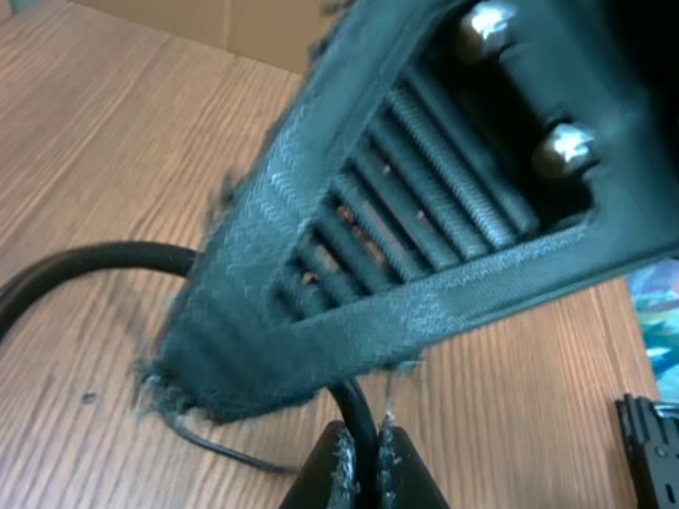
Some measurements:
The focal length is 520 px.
Looking at the point at x=549, y=423 and the point at x=678, y=190, the one further back is the point at x=549, y=423.
Seen from the camera, the point at x=18, y=323 lies at a depth of 407 mm.
The point at x=380, y=411 is at a depth of 424 mm.
Between the point at x=121, y=304 and the point at x=573, y=11, the one that lies farther from the camera is the point at x=121, y=304.
The photo places the point at x=339, y=67 at a depth of 66 mm.
